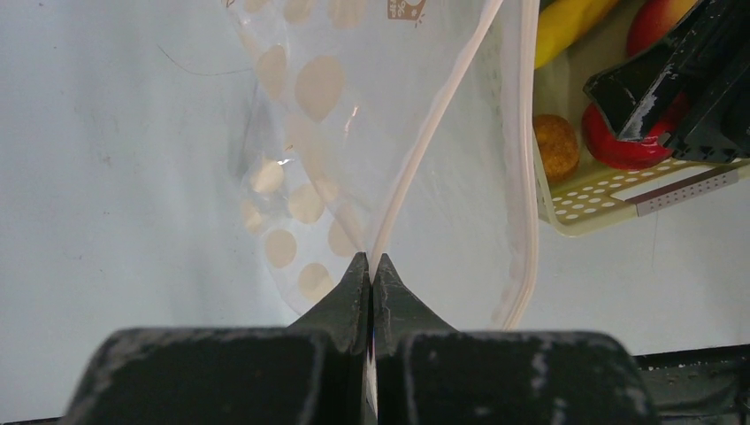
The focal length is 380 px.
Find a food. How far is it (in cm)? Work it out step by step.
Position in the image: (553, 128)
Edge pixels: (551, 115), (565, 178)
Apparent size = sqrt((565 - 551)^2 + (178 - 115)^2) = 65 px
Real size ≈ 5.0 cm
Depth = focal length * real size / apparent size = 380 * 5.0 / 65 = 29.2 cm
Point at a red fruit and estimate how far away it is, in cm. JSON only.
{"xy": [649, 28], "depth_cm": 28.5}
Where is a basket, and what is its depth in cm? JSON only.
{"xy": [605, 197], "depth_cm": 29.9}
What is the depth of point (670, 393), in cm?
39.7
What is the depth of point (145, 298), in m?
0.344
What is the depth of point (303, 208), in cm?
33.9
